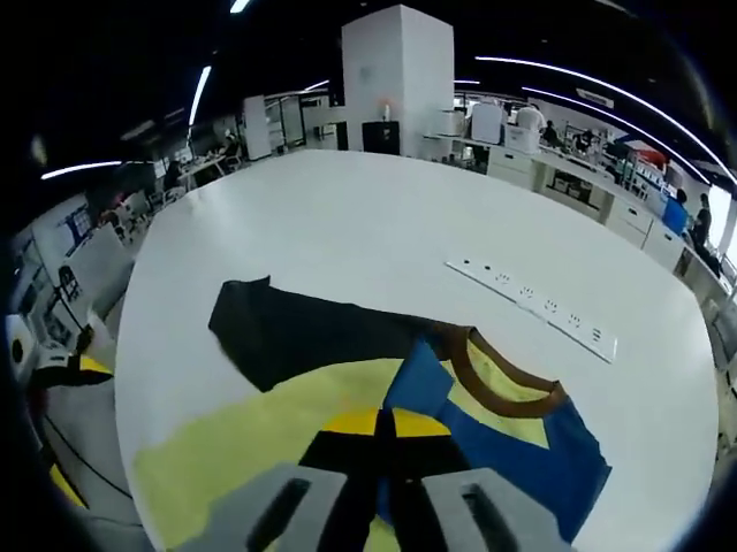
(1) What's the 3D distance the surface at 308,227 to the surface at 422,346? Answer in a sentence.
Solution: Measured in 3D, the distance from the surface at 308,227 to the surface at 422,346 is 422 mm.
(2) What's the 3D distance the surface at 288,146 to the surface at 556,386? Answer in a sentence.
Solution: Measured in 3D, the distance from the surface at 288,146 to the surface at 556,386 is 6372 mm.
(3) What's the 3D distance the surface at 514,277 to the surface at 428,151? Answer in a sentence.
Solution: Measured in 3D, the distance from the surface at 514,277 to the surface at 428,151 is 2603 mm.
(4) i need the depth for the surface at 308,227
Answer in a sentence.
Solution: From the lens, the surface at 308,227 is about 477 mm away.
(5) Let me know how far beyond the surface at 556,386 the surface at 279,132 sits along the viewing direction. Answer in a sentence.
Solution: The surface at 279,132 is more remote from the camera than the surface at 556,386 by 4349 mm.
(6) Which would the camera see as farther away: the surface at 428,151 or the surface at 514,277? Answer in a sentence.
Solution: Measured from the camera, the farther of the surface at 428,151 and the surface at 514,277 is the surface at 428,151.
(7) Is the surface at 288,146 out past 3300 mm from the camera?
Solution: Yes
